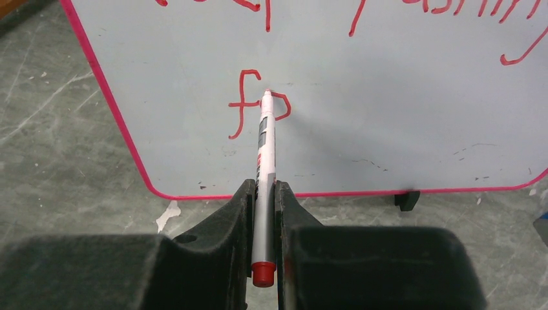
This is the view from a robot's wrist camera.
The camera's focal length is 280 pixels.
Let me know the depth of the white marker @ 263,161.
15.0 cm

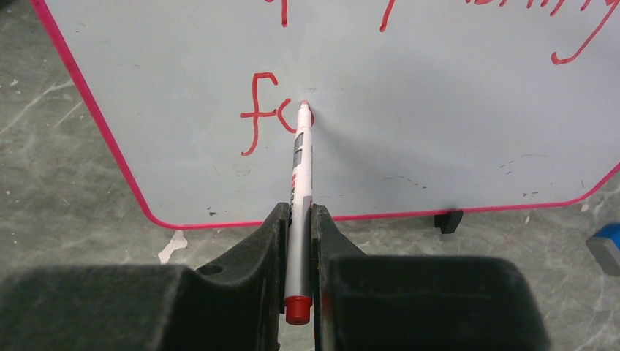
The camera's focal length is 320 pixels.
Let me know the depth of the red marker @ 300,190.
14.6 cm

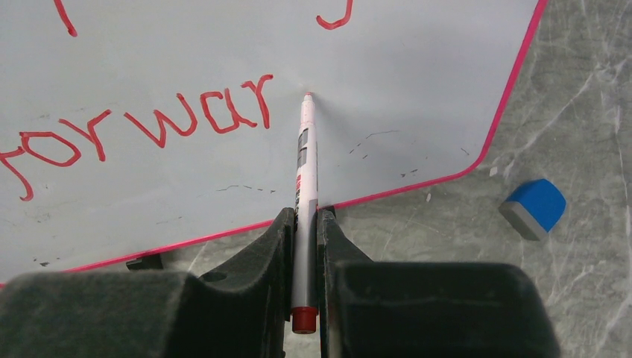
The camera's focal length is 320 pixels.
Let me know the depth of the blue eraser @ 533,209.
30.5 cm

